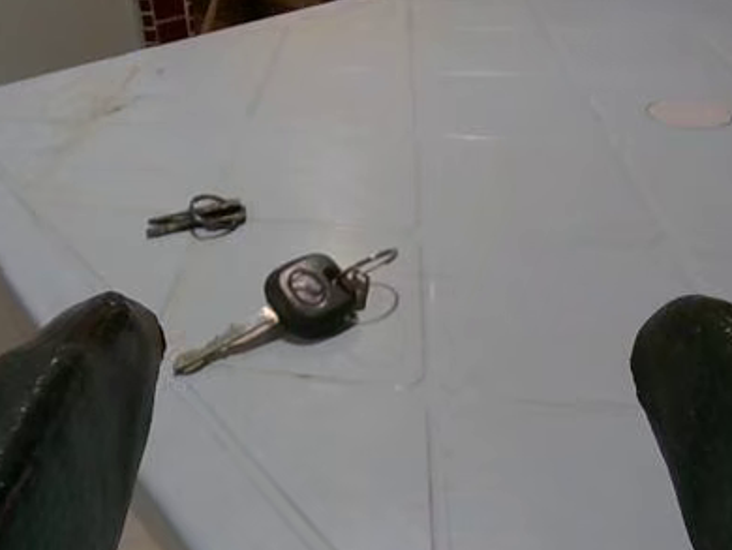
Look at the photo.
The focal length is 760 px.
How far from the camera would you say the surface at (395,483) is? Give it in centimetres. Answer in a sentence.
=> The depth of the surface at (395,483) is 24.3 cm.
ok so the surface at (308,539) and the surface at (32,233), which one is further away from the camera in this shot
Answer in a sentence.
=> Of the surface at (308,539) and the surface at (32,233), the more remote from the camera is the surface at (32,233).
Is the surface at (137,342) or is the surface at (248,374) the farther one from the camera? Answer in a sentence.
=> Of the surface at (137,342) and the surface at (248,374), the one farther from the camera is the surface at (248,374).
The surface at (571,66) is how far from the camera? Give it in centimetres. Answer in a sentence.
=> The camera sees the surface at (571,66) at a depth of 56.1 cm.
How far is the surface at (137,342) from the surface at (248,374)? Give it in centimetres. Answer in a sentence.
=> The distance of the surface at (137,342) from the surface at (248,374) is about 19.6 cm.
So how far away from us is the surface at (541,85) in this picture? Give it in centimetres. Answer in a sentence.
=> The distance between the lens and the surface at (541,85) is 53.4 cm.
